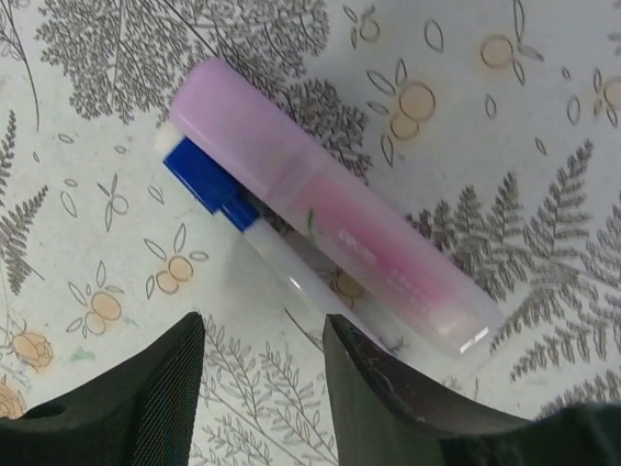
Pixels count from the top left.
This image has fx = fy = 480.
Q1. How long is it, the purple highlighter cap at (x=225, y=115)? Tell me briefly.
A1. Probably 39 mm.

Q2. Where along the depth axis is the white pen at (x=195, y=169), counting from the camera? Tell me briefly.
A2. The camera is 147 mm from the white pen at (x=195, y=169).

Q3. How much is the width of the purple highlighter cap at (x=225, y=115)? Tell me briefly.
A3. That'd be about 23 mm.

